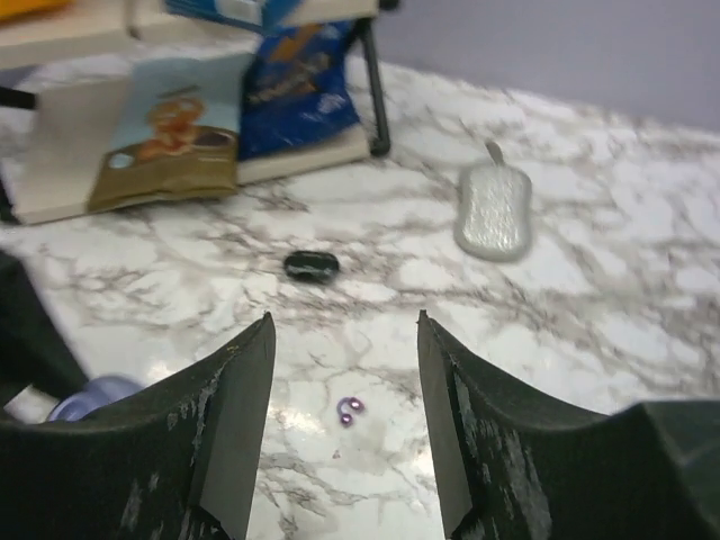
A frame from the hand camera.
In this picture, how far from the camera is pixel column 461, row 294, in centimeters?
about 51.7 cm
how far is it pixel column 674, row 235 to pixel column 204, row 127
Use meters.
about 0.615 m
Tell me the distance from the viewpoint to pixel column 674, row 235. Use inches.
about 21.9 in
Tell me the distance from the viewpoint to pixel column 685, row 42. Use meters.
about 0.566 m
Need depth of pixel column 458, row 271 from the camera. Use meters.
about 0.532 m
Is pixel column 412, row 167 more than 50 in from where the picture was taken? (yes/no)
no
